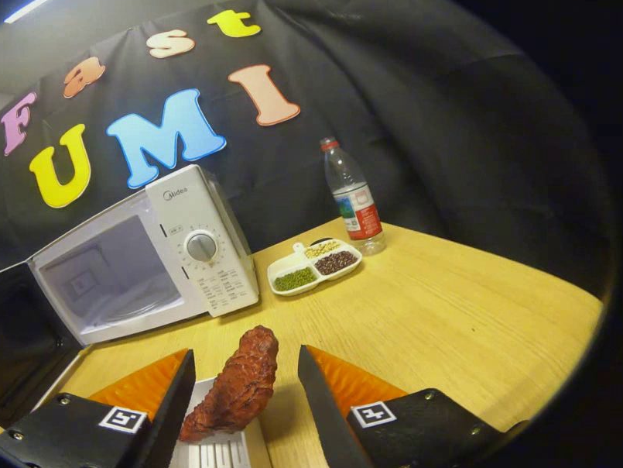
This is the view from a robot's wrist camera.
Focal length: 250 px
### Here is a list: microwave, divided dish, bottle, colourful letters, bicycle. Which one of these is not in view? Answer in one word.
Bicycle

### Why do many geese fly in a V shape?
Flying in a V helps geese save energy, because each bird gets lift from the air moved by the one ahead.

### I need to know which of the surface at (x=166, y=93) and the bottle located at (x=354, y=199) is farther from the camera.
the surface at (x=166, y=93)

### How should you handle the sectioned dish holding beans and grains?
Keep it level and move it slowly so that nothing spills or mixes between the sections.

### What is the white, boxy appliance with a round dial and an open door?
A microwave oven

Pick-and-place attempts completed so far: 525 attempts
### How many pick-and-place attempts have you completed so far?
525 attempts

